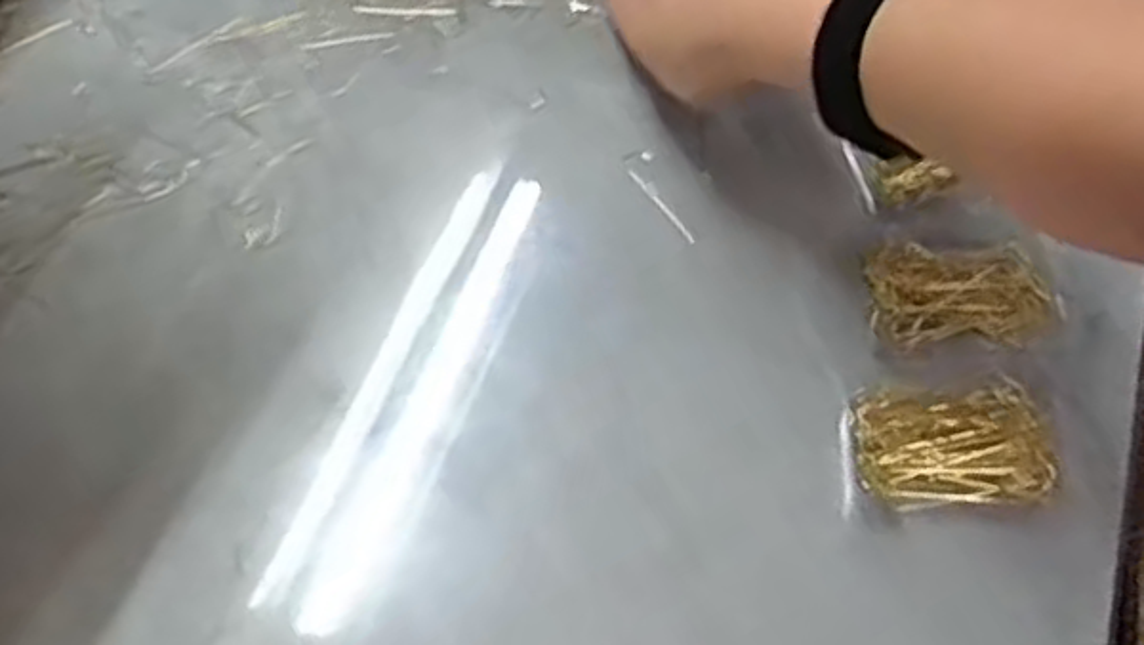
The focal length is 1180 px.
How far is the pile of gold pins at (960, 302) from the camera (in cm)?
47.6
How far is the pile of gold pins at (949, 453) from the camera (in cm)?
43.8
